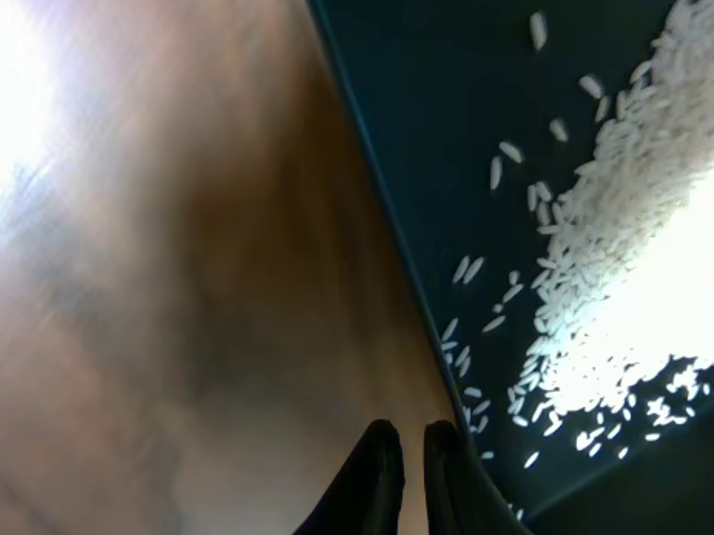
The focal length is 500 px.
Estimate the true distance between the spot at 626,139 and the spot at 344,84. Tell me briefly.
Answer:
It comes to 7.3 cm.
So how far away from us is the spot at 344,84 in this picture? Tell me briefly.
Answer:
Around 9.3 cm.
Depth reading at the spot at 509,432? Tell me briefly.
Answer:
That's 15.6 cm.
